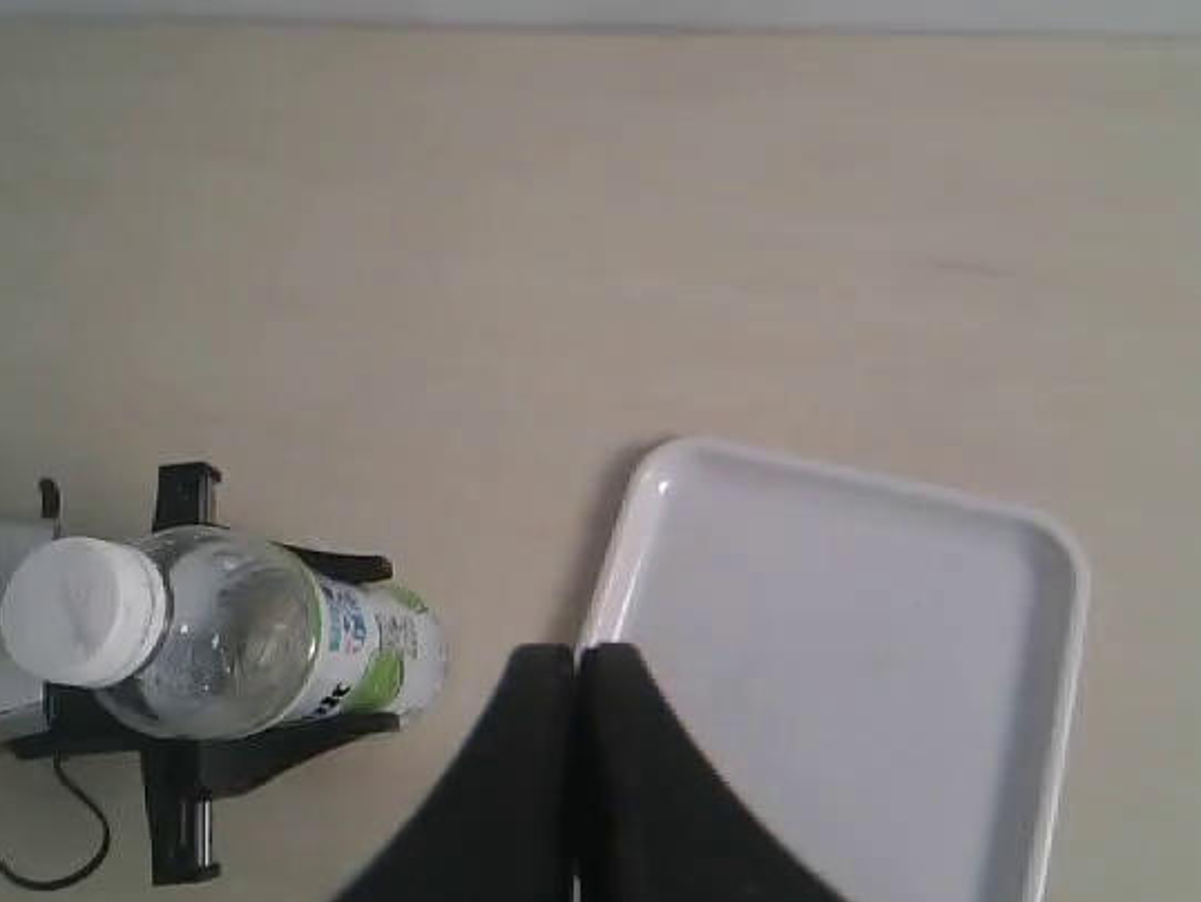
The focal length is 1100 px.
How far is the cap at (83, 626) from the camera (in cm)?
28.4
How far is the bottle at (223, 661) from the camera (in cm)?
34.0
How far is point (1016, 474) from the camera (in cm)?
48.4
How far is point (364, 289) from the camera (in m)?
0.617
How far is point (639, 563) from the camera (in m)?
0.506
